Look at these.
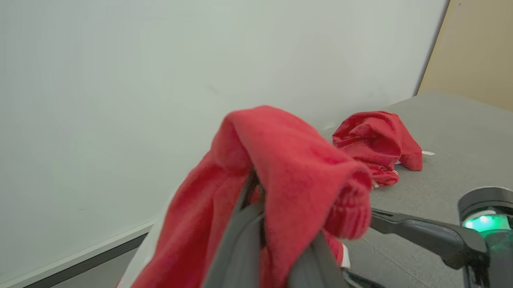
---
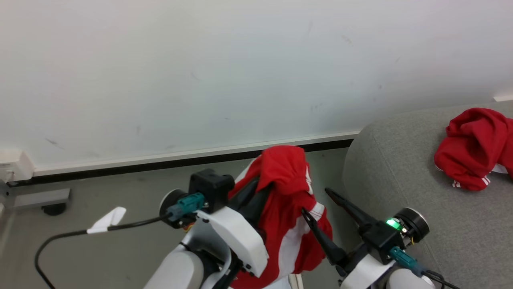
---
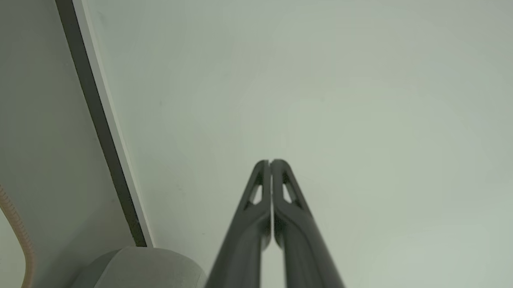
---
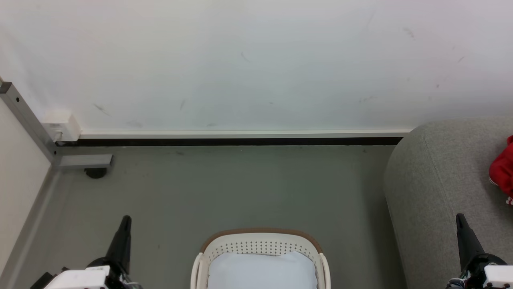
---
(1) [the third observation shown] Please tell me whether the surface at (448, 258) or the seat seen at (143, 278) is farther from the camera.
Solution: the surface at (448, 258)
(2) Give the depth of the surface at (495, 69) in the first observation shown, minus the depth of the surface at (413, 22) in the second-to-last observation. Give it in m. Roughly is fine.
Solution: 0.67 m
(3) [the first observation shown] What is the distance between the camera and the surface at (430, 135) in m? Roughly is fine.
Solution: 0.71 m
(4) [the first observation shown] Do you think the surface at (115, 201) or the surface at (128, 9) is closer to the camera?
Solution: the surface at (128, 9)
